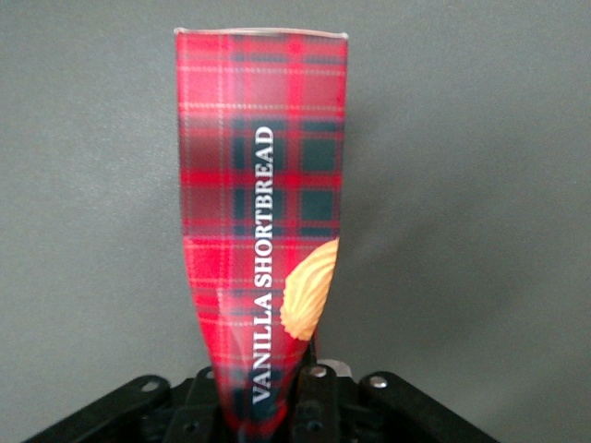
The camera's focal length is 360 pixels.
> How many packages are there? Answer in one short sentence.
There is one package.
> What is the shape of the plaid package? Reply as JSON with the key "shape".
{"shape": "tall, narrowing towards the bottom"}
> From the camera's viewpoint, is the red cookie box at (263,203) closer in than the surface at (561,138)? Write 1 for yes and 0 for no.
1
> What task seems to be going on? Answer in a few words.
Gripping a shortbread box
> So how much further back is the surface at (145,44) than the surface at (227,318), then? Reply in plain English.
Something like 8.3 centimetres.
> Are the camera and the surface at (409,136) less than 9.8 centimetres apart? Write 1 for yes and 0 for no.
0
